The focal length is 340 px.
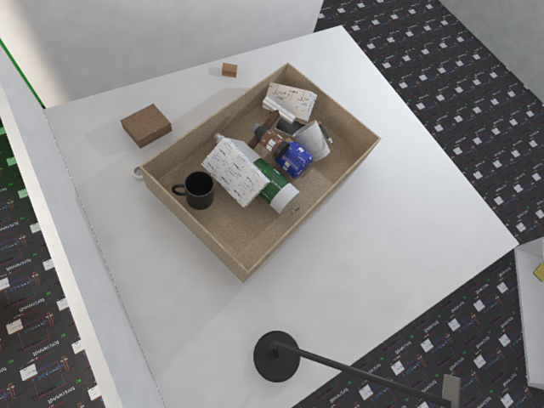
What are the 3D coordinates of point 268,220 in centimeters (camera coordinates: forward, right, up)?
(102.0, -1.1, -4.9)

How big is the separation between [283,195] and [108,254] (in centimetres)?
49.6

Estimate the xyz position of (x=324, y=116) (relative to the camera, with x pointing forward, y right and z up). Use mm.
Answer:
(1177, 180, 303)

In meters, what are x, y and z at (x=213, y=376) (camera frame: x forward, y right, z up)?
(0.833, -0.142, -0.419)

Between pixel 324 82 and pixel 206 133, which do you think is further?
pixel 324 82

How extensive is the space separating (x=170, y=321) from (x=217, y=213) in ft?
1.040

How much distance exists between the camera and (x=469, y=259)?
108.4 cm

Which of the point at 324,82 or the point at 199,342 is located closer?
the point at 199,342

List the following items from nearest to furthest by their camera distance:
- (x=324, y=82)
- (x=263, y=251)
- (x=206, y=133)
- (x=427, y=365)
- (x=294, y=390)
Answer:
(x=294, y=390), (x=263, y=251), (x=206, y=133), (x=324, y=82), (x=427, y=365)

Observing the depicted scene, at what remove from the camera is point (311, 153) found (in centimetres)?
108.5

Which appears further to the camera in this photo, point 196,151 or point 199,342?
point 196,151

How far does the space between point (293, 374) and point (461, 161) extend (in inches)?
85.72

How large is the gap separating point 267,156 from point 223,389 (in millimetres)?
673

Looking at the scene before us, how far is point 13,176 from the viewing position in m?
1.861

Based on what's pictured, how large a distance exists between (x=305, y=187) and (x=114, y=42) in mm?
812

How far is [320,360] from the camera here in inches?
23.43

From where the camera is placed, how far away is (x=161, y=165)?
97.1 centimetres

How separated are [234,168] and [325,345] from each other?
536 mm

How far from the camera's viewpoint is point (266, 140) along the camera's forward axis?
987 mm

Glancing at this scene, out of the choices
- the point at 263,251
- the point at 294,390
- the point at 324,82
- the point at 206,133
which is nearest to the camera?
the point at 294,390

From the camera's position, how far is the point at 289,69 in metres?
1.148

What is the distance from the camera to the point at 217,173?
0.973 m

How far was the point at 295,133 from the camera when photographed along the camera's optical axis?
111.5 centimetres
